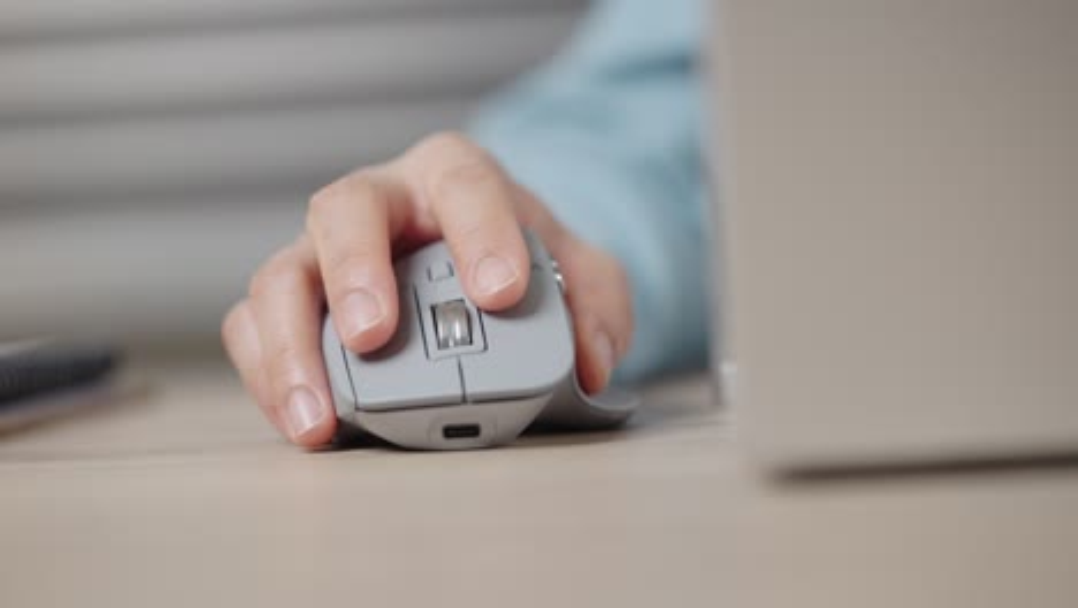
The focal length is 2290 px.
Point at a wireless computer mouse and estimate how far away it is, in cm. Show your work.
Pixel: (468, 365)
Opposite edges: (325, 365), (632, 394)
Apparent span = √((632 - 325)² + (394 - 365)²) = 308 px
True span ≈ 8.4 cm
Depth = focal length · true span / apparent span = 2290 · 8.4 / 308 = 62.5 cm
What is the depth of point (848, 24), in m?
0.483
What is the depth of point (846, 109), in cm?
48.4
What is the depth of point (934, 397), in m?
0.484
